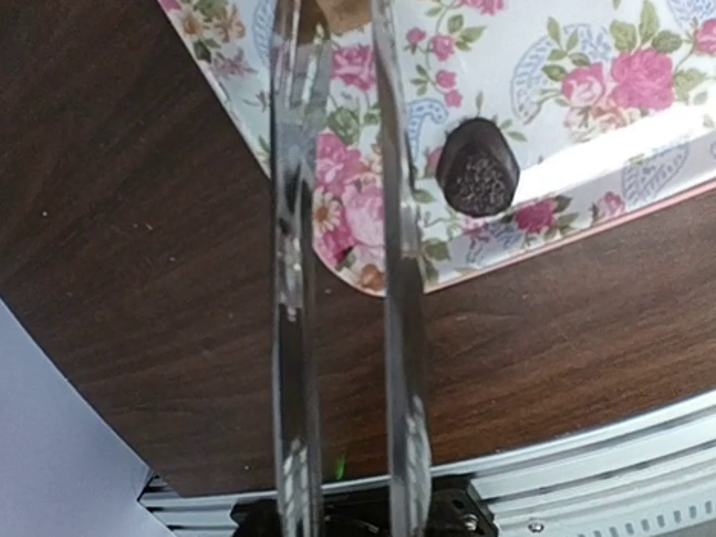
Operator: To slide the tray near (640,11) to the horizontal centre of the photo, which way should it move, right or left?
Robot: left
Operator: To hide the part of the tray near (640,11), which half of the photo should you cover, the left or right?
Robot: right
